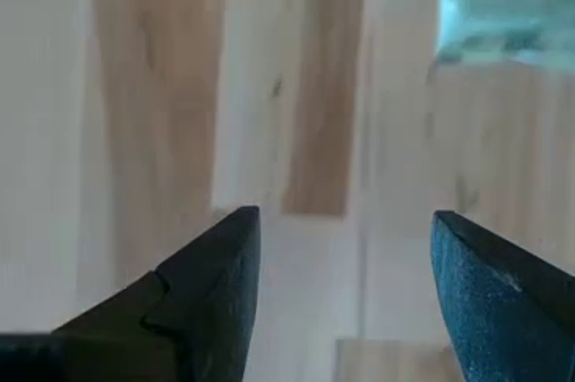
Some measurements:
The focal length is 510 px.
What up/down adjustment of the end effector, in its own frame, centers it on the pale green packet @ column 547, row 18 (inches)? Shift 1.5 in up.
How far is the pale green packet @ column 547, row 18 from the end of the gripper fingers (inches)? I estimate 4.1 in.
